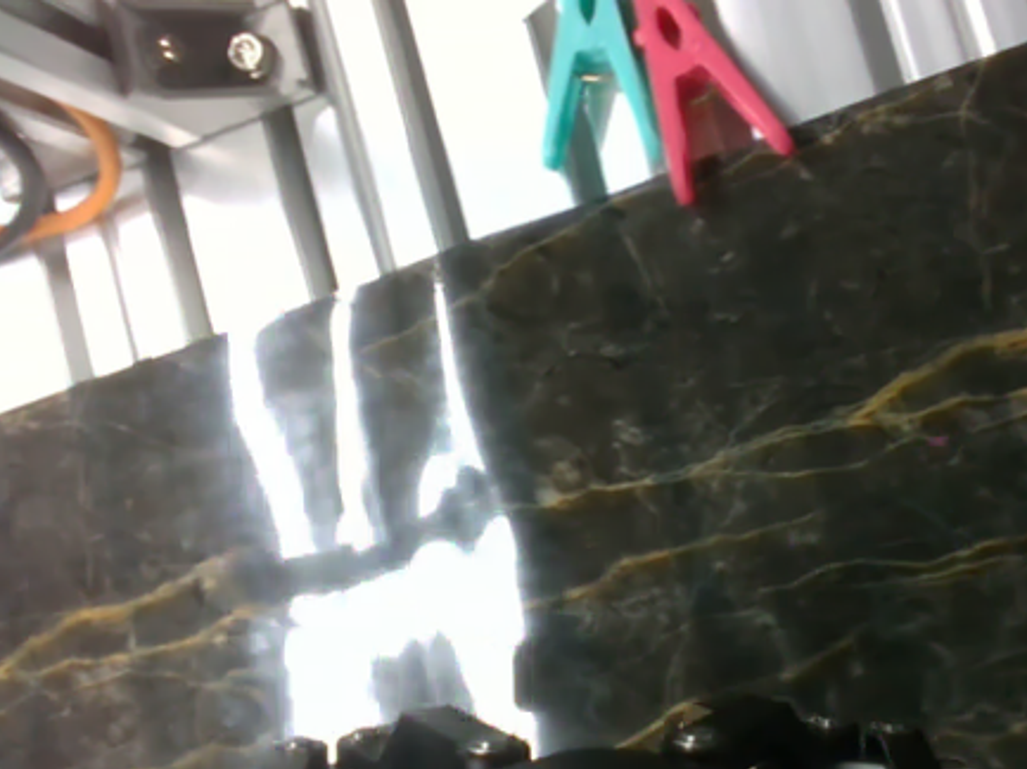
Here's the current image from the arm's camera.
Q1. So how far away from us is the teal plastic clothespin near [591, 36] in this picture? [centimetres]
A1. 26.6 cm

